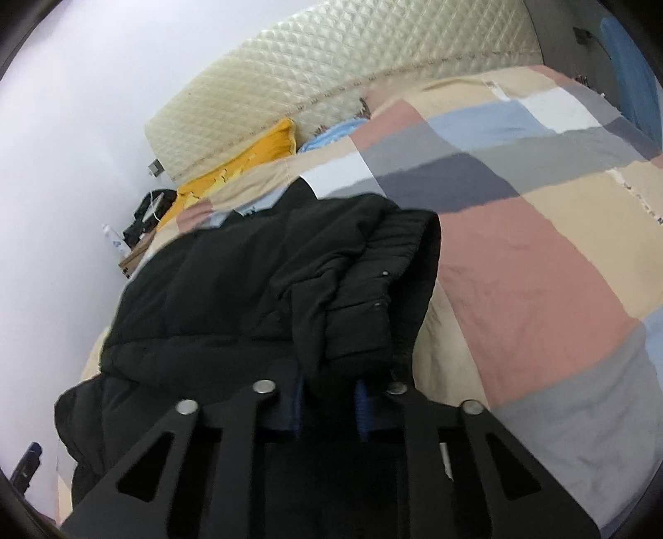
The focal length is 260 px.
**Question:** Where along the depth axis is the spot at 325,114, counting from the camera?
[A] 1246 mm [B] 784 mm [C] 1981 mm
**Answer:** B

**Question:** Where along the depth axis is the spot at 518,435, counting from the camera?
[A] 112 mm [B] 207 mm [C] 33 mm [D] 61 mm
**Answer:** A

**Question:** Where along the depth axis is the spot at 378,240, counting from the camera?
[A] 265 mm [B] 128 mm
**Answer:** B

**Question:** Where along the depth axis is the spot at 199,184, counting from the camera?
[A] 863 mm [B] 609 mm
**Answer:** A

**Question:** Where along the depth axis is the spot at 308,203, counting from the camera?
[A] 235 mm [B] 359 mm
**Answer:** B

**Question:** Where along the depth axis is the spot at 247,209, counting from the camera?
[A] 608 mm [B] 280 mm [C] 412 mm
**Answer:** A

